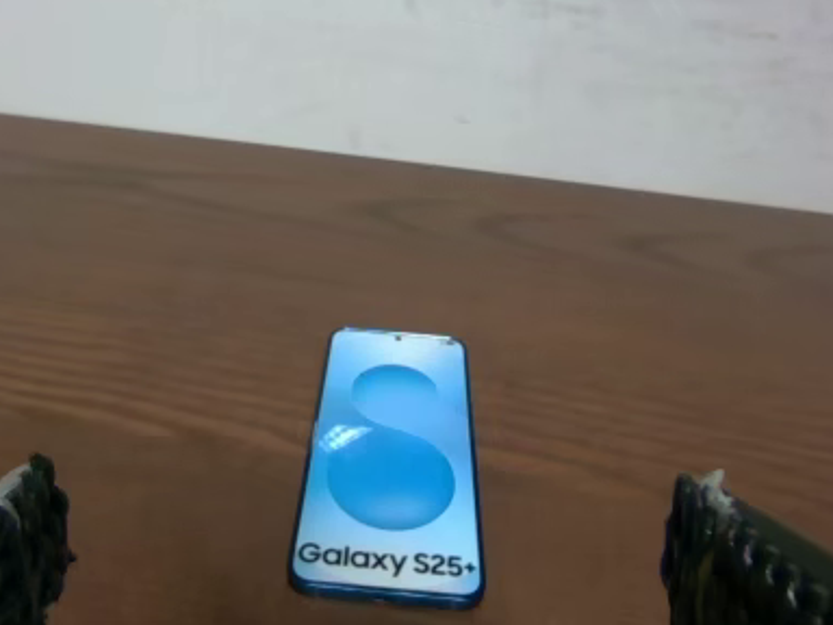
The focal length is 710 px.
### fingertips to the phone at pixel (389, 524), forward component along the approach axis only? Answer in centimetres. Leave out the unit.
13.9

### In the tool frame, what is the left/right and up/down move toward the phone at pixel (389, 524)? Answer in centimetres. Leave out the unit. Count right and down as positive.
[0.7, 14.3]

